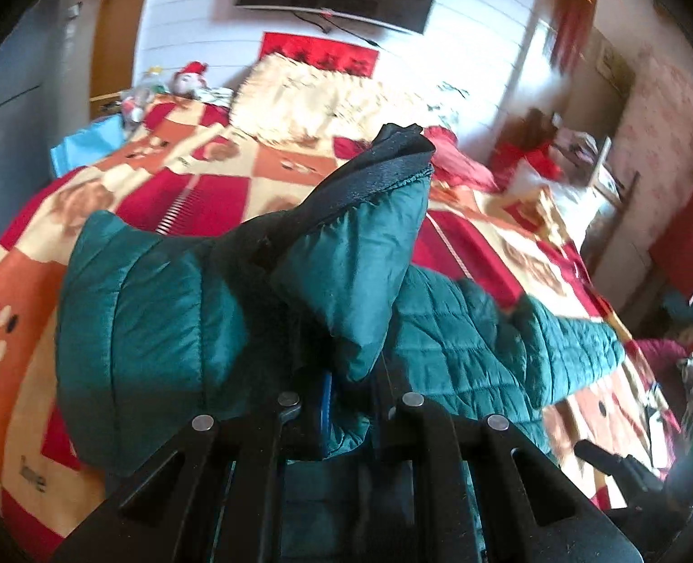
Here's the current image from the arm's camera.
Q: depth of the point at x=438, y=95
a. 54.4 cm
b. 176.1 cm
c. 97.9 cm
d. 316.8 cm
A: c
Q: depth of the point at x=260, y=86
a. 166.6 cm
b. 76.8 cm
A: b
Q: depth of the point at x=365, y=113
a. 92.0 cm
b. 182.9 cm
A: a
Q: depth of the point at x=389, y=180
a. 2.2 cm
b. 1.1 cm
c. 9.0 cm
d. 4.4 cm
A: c
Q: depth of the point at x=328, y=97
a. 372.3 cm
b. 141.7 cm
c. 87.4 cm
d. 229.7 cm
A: c
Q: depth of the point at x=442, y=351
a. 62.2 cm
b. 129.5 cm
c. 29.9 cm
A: c
